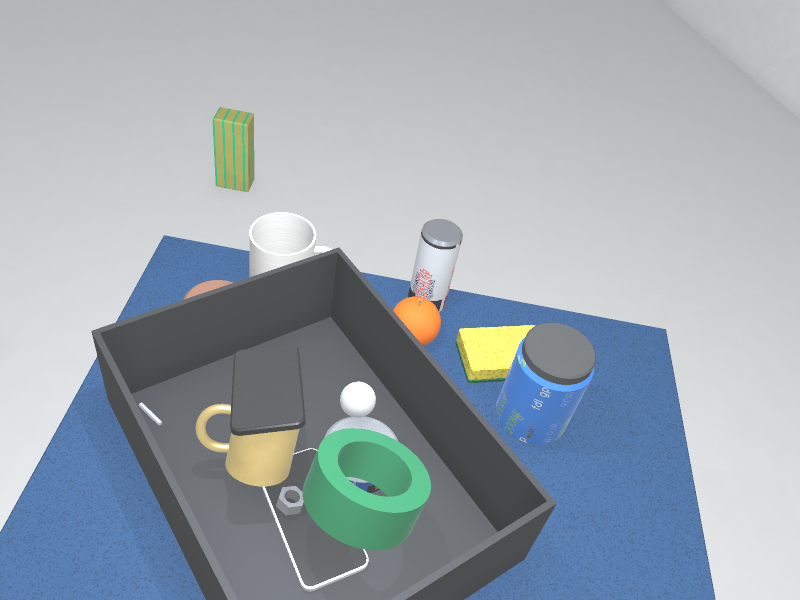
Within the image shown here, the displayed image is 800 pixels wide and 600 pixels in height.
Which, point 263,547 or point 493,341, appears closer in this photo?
point 263,547

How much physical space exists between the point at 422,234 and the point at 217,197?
4.962 ft

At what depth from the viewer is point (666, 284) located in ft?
7.559

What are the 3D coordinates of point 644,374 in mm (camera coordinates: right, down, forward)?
(330, 100, 990)

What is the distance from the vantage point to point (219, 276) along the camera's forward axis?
3.308 feet

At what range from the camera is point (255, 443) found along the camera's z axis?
739 mm

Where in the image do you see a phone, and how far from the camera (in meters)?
(267, 391), 0.747 meters

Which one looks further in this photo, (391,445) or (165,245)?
(165,245)

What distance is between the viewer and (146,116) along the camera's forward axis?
254.7 centimetres

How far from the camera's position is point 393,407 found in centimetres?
89.1

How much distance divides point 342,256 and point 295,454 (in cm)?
24.2

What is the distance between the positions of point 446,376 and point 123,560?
0.371 m

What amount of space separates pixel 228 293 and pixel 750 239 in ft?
7.259

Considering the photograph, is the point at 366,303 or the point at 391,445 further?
the point at 366,303

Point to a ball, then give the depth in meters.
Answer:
[357,399], 0.802 meters

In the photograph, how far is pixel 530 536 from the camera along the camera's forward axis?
0.724 meters

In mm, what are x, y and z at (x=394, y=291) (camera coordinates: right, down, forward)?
(-8, -12, 1035)

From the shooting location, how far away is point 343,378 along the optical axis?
912 mm

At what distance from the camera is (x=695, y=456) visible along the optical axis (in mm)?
1852
